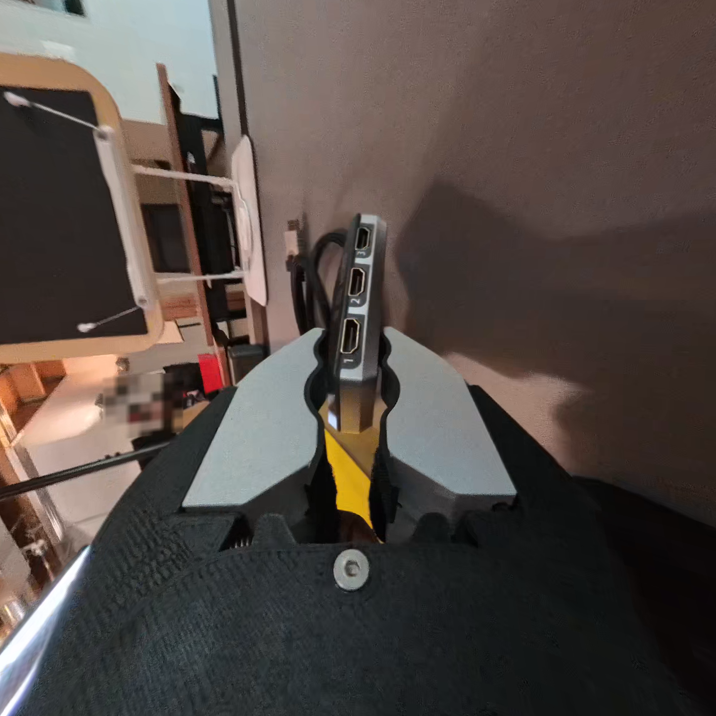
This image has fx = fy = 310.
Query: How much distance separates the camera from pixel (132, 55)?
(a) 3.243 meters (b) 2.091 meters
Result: a
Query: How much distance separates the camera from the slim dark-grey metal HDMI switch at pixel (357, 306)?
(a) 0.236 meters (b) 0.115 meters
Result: b
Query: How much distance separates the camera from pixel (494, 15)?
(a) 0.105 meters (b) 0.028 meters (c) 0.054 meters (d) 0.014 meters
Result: a
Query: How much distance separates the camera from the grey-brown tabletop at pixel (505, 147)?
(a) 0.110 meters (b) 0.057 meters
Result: a
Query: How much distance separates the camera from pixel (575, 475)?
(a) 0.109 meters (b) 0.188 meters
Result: a
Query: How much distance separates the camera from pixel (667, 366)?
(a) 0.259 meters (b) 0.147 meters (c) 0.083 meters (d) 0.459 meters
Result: c
